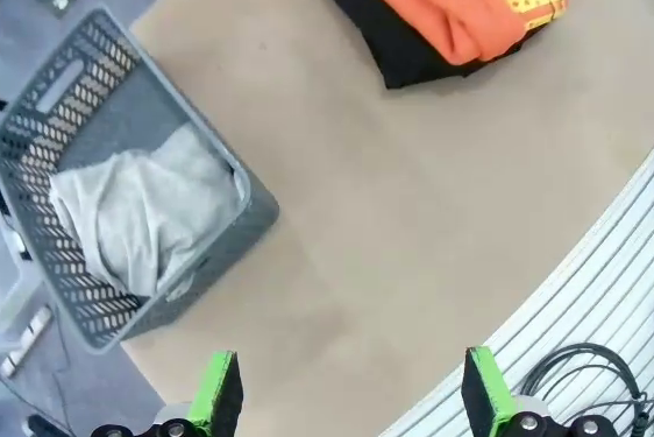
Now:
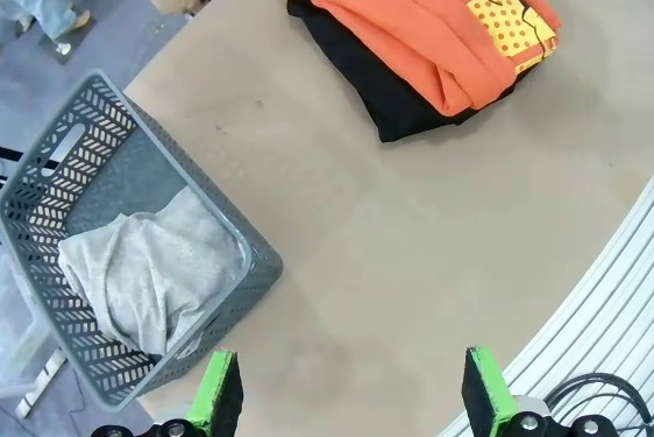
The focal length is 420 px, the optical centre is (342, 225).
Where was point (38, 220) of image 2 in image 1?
[30, 160]
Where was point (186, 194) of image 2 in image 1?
[183, 133]
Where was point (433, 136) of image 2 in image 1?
[439, 87]
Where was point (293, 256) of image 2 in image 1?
[290, 202]
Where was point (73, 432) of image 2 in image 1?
[57, 393]
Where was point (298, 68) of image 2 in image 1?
[304, 14]
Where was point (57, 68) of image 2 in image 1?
[53, 21]
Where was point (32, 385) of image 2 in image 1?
[16, 343]
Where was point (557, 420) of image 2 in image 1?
[547, 387]
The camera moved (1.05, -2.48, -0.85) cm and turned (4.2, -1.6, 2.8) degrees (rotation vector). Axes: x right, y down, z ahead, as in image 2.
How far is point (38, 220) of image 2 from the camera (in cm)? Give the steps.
Same point in image 1: (30, 160)
Lens distortion: too large to triangulate
Depth ≈ 45.3 cm
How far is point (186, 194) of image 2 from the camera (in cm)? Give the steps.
Same point in image 1: (183, 133)
Lens distortion: too large to triangulate
Depth ≈ 44.0 cm
